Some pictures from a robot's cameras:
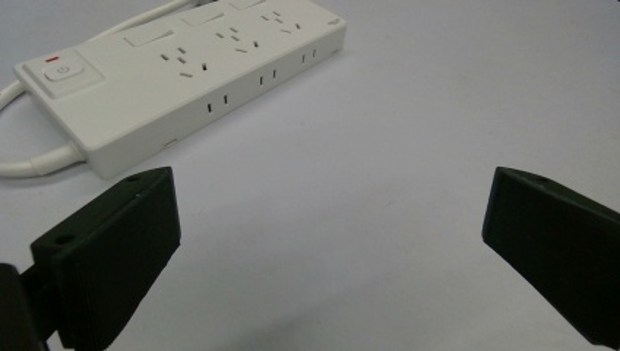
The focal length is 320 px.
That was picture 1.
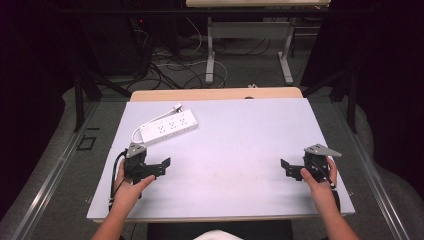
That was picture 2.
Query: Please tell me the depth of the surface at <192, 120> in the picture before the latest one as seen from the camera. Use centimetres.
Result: 19.4 centimeters
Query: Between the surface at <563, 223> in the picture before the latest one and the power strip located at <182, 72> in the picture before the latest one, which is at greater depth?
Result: the power strip located at <182, 72> in the picture before the latest one
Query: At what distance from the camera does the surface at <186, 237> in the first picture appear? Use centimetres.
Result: 16.0 centimeters
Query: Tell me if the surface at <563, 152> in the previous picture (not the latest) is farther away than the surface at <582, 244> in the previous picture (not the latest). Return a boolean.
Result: true
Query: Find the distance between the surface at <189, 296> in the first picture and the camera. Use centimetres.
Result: 14.4 centimeters
